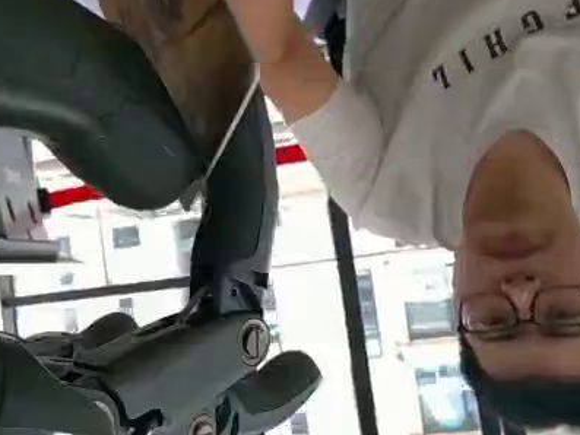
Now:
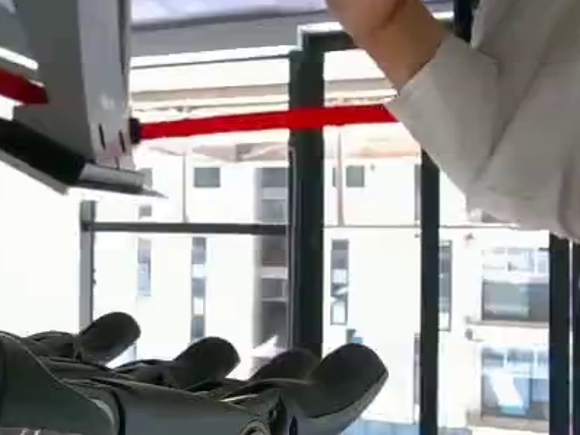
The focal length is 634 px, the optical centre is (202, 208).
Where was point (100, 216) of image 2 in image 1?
[19, 290]
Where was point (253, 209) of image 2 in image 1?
[177, 263]
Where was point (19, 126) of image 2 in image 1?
out of view
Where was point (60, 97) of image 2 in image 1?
out of view
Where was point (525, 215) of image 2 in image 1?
[409, 235]
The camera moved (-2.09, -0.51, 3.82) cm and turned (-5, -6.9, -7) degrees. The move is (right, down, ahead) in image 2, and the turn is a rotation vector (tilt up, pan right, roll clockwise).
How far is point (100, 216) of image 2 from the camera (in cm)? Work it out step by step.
In image 1: (19, 290)
Lens distortion: small
Without the rotation = (19, 290) rotated by (5, 6.9, 7) degrees = (95, 215)
Disparity in x = 95 − 100 = -5 px, too small to triangulate
Depth by eye ≈ 358.1 cm
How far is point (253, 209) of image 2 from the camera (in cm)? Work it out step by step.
In image 1: (177, 263)
Lens distortion: small
Without the rotation = (177, 263) rotated by (5, 6.9, 7) degrees = (250, 209)
Disparity in x = 250 − 253 = -3 px, too small to triangulate
Depth by eye ≈ 332.2 cm
